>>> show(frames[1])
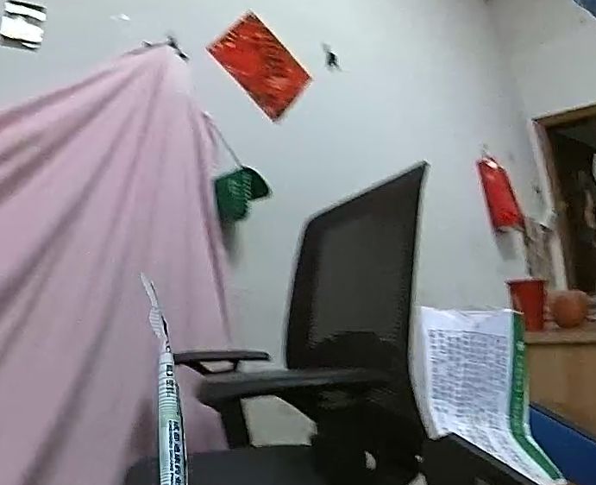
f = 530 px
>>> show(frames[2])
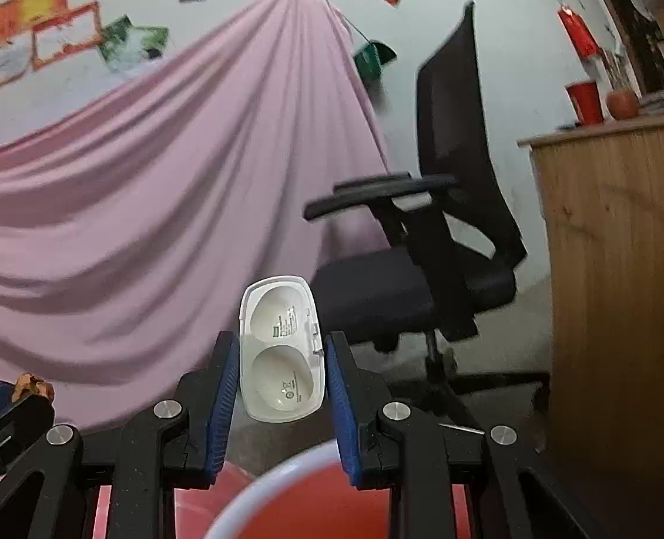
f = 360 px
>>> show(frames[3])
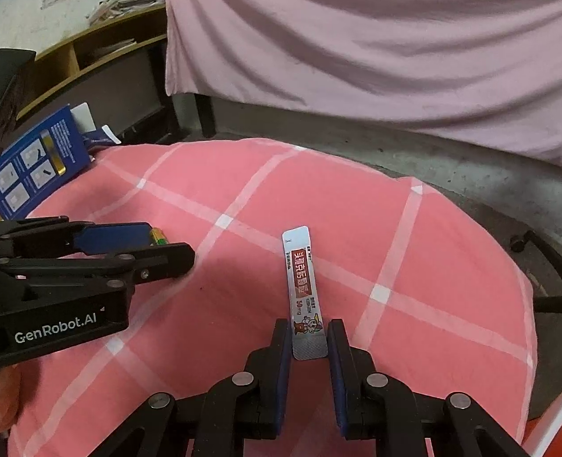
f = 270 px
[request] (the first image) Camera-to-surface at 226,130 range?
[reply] 1.45 metres
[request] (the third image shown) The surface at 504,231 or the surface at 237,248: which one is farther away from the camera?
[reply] the surface at 504,231
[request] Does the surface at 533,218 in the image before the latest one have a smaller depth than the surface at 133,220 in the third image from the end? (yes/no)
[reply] no
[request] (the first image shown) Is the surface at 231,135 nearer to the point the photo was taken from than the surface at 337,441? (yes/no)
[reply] no
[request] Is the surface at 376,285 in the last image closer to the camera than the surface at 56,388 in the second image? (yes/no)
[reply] yes
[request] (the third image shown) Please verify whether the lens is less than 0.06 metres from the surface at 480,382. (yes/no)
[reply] no
